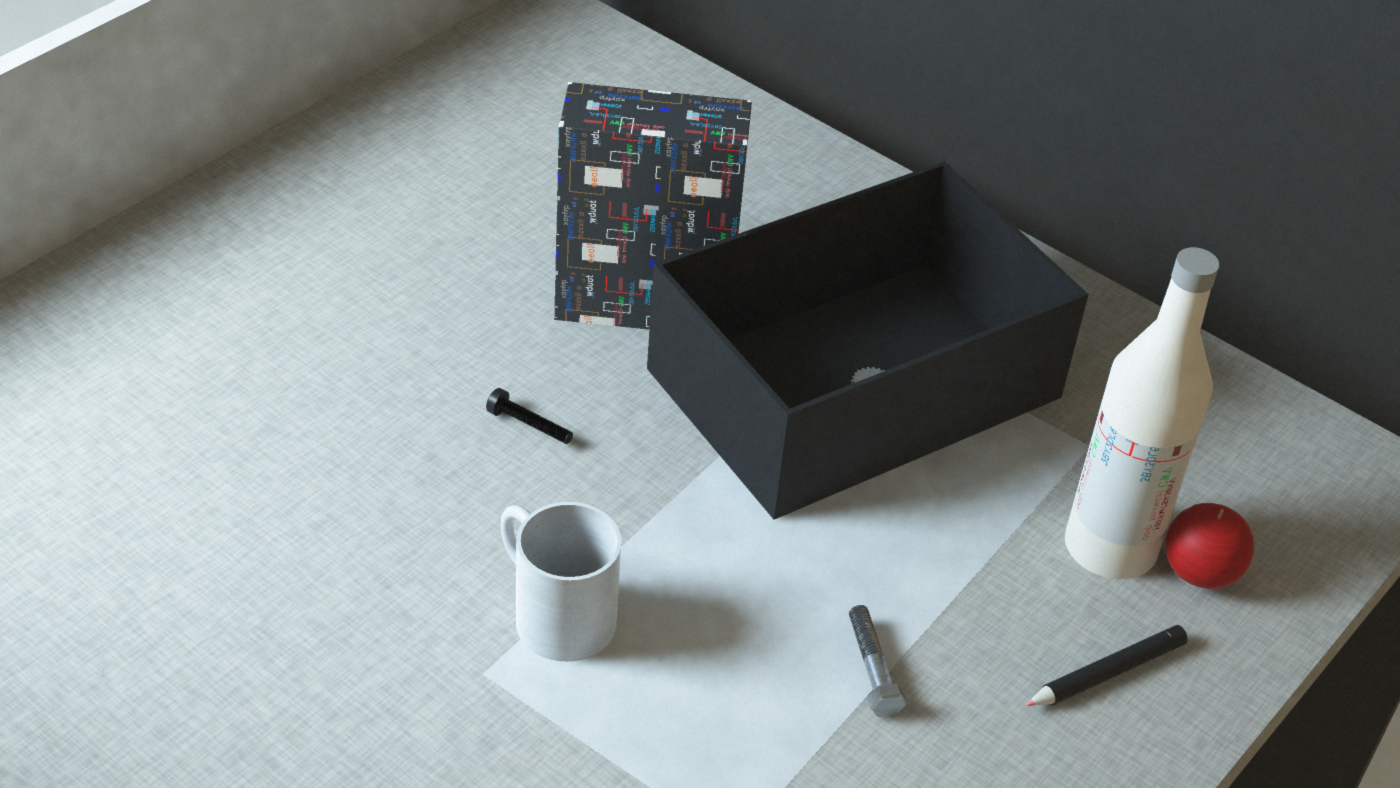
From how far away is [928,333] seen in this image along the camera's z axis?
72.79 inches

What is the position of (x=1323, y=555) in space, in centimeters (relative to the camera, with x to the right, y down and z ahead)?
(50.7, 13.1, 169.2)

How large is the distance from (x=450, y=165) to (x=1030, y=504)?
2.143ft

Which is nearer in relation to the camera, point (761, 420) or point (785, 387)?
point (761, 420)

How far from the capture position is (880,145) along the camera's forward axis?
218.5cm

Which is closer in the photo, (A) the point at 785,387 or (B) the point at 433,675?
(B) the point at 433,675

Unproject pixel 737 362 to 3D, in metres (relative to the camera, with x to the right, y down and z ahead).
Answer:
(0.030, -0.025, 1.641)

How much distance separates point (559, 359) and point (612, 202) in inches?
5.98

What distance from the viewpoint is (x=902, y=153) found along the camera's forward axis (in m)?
2.170

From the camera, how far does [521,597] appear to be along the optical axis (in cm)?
154.0

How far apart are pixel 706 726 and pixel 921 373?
1.113ft

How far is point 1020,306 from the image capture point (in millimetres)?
1804

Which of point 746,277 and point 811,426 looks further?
point 746,277

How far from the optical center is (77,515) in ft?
5.362

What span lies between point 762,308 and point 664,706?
1.396 ft

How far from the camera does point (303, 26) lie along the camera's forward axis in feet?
6.457

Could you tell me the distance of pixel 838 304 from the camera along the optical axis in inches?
73.57

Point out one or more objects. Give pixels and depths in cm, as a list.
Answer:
- mug (559, 602): 151.5 cm
- marker (1110, 666): 157.4 cm
